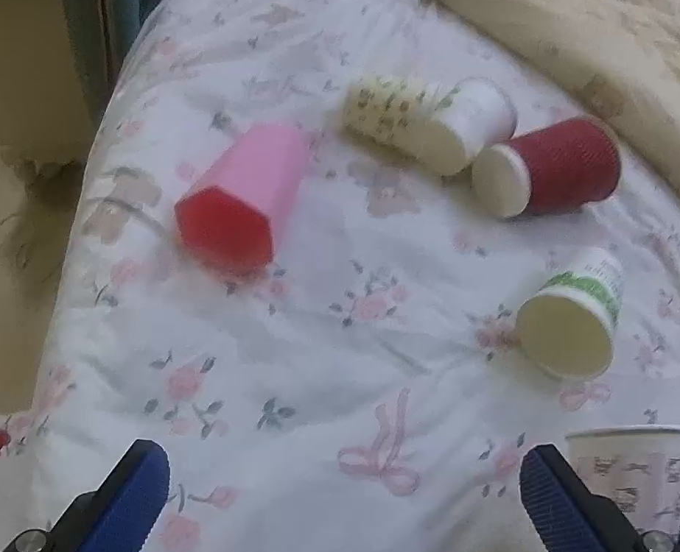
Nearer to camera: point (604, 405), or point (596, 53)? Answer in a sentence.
Point (604, 405) is in front.
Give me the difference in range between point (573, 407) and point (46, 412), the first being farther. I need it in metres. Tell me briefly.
Close to 0.072 m.
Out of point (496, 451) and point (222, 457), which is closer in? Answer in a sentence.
Point (222, 457) is in front.
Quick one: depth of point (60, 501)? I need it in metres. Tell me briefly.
0.174 m or so.
